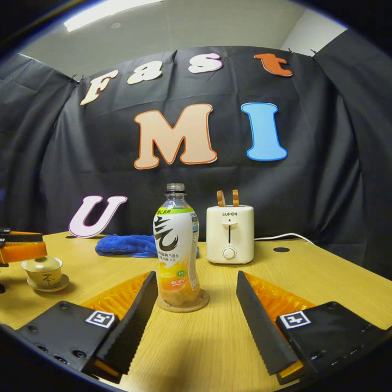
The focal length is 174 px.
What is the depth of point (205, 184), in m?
0.722
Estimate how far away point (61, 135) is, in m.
0.908
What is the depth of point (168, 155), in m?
0.752
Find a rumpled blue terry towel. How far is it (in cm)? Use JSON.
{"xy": [125, 245], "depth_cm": 46.9}
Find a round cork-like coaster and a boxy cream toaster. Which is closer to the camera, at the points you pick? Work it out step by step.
Round cork-like coaster: pixel (183, 304), depth ≈ 22.8 cm
Boxy cream toaster: pixel (229, 234), depth ≈ 42.7 cm
Compare the depths: 22.8 < 42.7
Answer: round cork-like coaster
